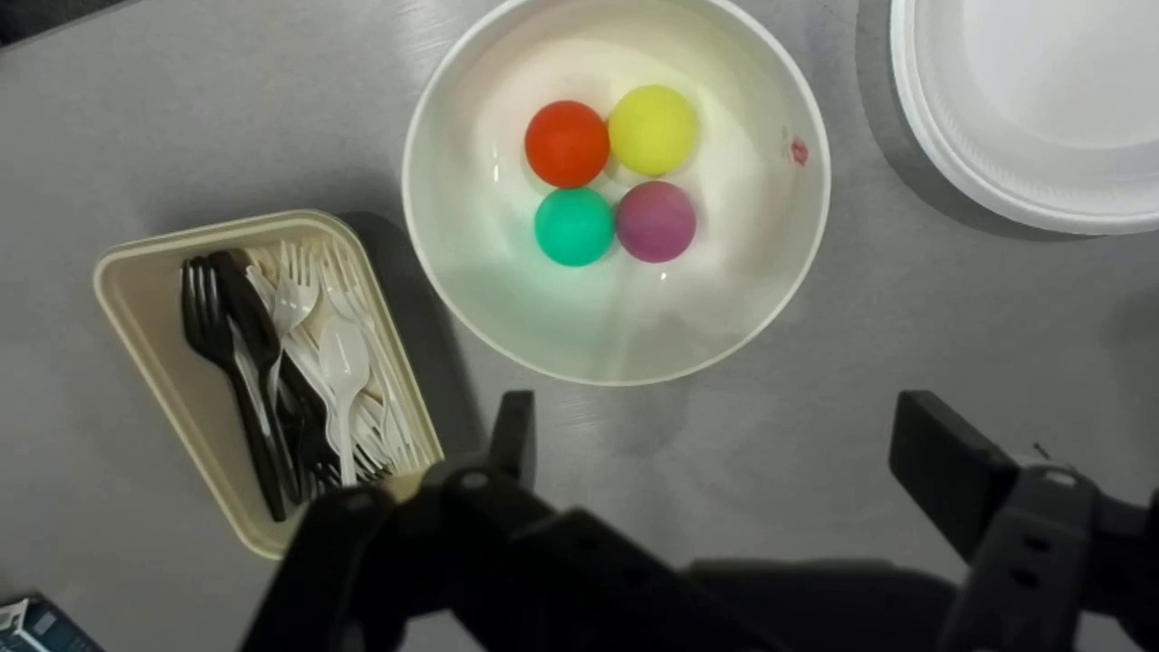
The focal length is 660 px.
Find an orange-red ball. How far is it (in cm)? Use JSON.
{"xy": [568, 143], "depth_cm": 30.2}
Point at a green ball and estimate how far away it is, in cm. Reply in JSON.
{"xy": [575, 227], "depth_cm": 31.9}
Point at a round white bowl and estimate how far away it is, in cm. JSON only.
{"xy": [616, 338], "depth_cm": 34.1}
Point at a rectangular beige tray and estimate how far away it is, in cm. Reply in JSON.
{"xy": [149, 294], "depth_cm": 37.2}
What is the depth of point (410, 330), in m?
0.41
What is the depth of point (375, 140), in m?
0.35
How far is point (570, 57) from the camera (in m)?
0.30
